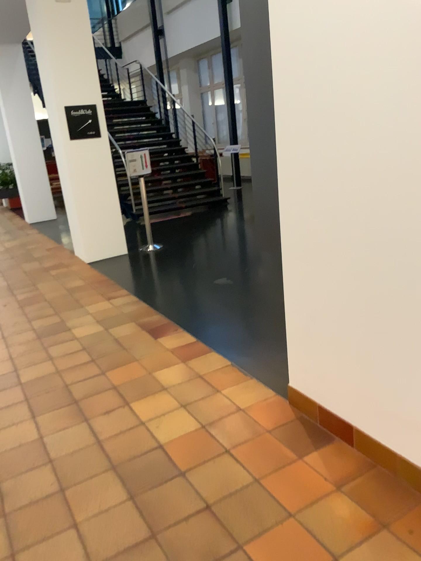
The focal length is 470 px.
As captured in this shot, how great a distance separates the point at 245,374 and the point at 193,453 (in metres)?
0.80

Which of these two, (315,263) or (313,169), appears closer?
(313,169)

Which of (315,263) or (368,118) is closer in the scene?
(368,118)

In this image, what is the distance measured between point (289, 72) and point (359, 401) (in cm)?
148

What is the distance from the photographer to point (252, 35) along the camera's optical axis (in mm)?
2158

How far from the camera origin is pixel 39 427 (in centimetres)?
266

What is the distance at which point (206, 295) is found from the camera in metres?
4.51

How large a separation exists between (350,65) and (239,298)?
2824 mm

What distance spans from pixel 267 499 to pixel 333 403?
1.90 feet

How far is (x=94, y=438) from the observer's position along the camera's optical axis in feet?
8.22

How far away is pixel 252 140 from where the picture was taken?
2354mm

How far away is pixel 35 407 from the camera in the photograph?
287 centimetres

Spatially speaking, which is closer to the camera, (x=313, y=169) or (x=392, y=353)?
(x=392, y=353)

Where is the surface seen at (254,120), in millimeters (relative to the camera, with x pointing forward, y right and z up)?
(2299, 221, 758)

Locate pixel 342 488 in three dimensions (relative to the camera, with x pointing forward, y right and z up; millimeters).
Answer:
(1981, 563, -911)

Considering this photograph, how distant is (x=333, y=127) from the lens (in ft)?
6.09

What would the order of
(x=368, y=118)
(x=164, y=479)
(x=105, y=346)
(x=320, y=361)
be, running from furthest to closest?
(x=105, y=346) > (x=320, y=361) > (x=164, y=479) > (x=368, y=118)

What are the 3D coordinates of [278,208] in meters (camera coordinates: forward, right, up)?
(2.27, 0.34, 0.32)

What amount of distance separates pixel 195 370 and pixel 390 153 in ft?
6.47

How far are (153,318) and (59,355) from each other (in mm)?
884

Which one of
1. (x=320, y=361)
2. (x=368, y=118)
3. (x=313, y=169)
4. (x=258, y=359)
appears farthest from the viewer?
(x=258, y=359)

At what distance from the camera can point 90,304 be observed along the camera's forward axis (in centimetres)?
461

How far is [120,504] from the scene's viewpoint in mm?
2037
